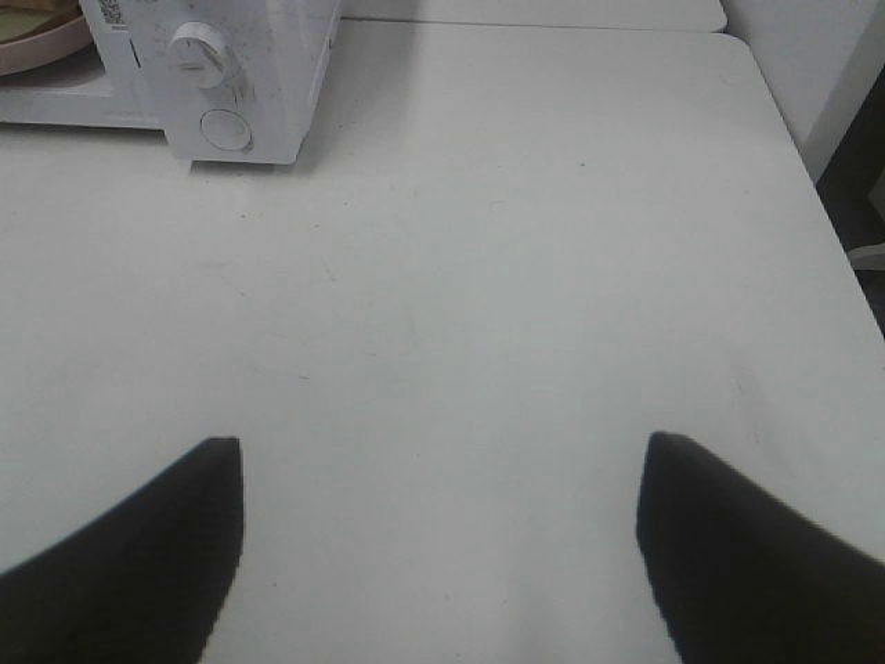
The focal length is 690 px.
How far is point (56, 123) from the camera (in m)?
0.544
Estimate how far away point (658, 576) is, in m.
0.114
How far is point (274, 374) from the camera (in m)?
0.422
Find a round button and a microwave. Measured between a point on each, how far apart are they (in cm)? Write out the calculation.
Round button: at (226, 130), depth ≈ 49.8 cm
Microwave: at (223, 75), depth ≈ 44.5 cm
Offset across the image ≈ 2.6 cm
Depth offset = 49.8 - 44.5 = 5.3 cm
Total distance = √(offset across the image² + depth offset²) = √(2.6² + 5.3²) = 5.9 cm
